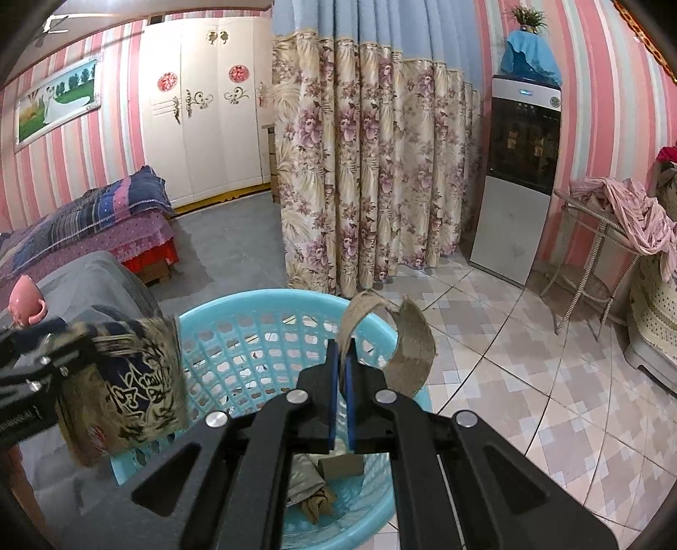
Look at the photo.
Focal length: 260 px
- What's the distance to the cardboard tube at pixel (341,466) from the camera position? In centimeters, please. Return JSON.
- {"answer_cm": 26.4}
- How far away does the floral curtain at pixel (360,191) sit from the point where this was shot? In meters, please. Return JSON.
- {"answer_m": 0.828}
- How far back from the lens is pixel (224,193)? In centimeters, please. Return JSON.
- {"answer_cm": 246.5}
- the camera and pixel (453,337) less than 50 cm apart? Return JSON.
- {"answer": false}
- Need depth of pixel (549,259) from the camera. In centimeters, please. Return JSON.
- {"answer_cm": 115.6}
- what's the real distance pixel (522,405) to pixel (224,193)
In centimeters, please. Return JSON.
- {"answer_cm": 289.0}
